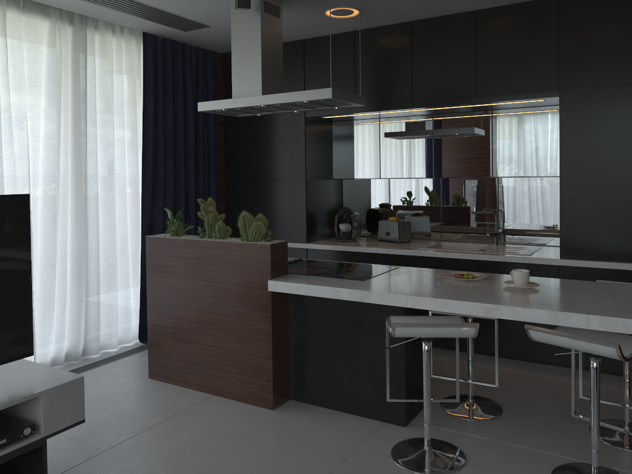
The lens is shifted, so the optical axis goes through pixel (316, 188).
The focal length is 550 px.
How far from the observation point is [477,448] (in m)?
2.68

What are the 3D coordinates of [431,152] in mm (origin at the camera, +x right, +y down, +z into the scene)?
(990, -311, 4688)

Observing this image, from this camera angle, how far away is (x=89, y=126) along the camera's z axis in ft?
13.6

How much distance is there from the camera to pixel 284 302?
3.24 metres

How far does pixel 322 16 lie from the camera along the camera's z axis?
4.12 meters

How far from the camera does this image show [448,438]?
279cm

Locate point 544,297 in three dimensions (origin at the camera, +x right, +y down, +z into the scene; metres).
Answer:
(1.08, 0.52, 2.58)

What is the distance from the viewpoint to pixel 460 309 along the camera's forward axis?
2.54 m

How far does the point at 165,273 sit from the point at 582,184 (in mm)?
2836

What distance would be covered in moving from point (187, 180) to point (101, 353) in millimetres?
1607

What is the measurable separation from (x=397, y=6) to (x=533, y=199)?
1915mm

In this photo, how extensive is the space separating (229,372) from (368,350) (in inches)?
35.0

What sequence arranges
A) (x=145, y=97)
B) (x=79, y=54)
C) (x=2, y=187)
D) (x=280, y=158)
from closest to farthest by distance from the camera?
1. (x=2, y=187)
2. (x=79, y=54)
3. (x=145, y=97)
4. (x=280, y=158)

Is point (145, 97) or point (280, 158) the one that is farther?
point (280, 158)

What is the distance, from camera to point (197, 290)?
343 centimetres

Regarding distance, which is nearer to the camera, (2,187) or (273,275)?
(273,275)

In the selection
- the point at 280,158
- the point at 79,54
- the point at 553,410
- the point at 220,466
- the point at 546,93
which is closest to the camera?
the point at 220,466

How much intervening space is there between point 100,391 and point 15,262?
5.00ft

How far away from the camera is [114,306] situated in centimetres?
428

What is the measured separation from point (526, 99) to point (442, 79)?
2.06 ft

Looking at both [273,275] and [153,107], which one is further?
[153,107]

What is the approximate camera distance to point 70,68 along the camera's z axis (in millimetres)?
4033

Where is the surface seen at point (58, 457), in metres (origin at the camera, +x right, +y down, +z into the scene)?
(-1.25, 1.31, 2.65)
